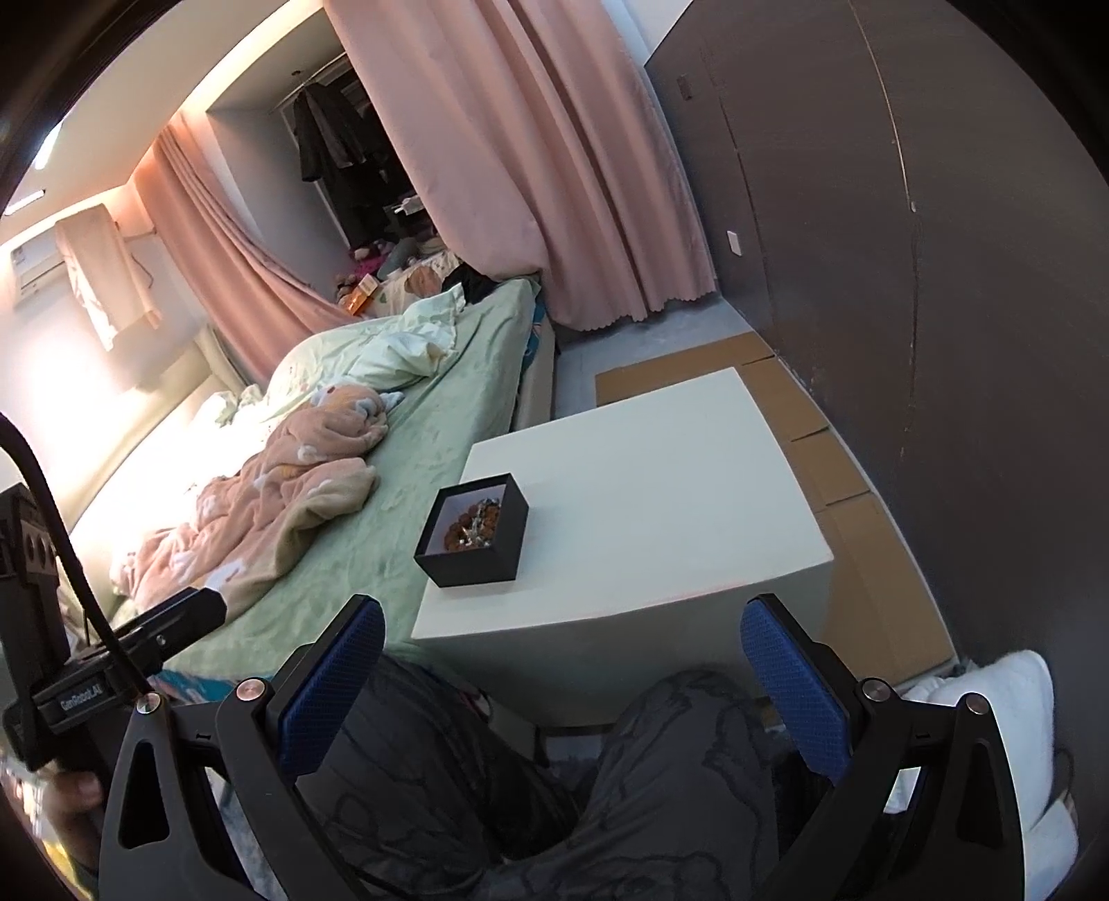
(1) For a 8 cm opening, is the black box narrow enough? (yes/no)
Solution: no
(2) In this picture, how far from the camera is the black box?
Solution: 43.5 cm
